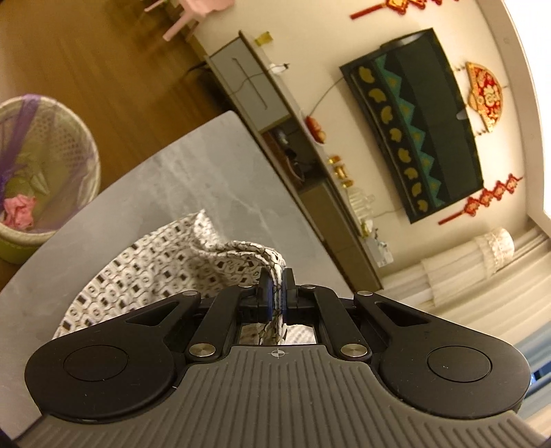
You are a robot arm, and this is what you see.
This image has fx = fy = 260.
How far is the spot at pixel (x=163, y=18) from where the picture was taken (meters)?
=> 1.36
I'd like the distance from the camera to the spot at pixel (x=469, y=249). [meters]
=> 1.96
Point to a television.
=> (x=423, y=120)
